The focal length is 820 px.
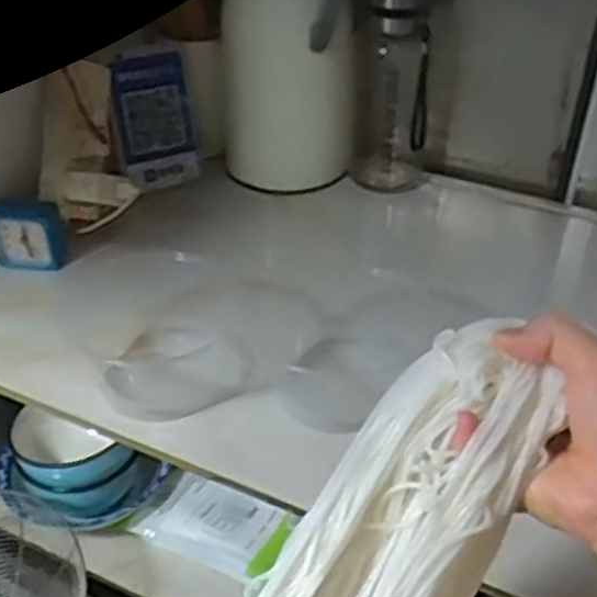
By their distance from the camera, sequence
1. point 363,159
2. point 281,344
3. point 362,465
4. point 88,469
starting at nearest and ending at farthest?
1. point 362,465
2. point 281,344
3. point 88,469
4. point 363,159

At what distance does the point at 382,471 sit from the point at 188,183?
582 mm

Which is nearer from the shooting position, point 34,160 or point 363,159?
point 34,160

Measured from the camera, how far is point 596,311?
0.910m

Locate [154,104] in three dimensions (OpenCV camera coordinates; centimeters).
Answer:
(-14.8, -19.9, 85.4)

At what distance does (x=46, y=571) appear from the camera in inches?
29.89

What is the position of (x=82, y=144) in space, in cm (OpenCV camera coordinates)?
(-19.8, -14.1, 75.9)

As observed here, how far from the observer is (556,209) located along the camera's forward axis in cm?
88.9

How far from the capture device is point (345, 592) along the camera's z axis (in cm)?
38.0

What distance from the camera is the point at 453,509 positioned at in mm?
364

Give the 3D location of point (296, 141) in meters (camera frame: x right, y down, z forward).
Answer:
(-0.002, -0.161, 0.849)

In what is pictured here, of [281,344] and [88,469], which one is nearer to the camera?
[281,344]

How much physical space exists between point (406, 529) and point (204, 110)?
0.660 metres

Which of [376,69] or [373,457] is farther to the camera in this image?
[376,69]

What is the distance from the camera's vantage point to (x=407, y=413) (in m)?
0.382

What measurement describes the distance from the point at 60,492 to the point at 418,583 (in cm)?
50.8

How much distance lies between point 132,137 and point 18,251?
0.176 meters

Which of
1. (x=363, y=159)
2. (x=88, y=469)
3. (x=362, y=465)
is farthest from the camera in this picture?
(x=363, y=159)

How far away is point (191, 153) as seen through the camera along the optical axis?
89.4 cm

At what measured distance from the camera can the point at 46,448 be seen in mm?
810

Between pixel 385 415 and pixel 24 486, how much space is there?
20.40 inches

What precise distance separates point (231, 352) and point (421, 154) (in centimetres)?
38.7

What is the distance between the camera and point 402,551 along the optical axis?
1.203ft
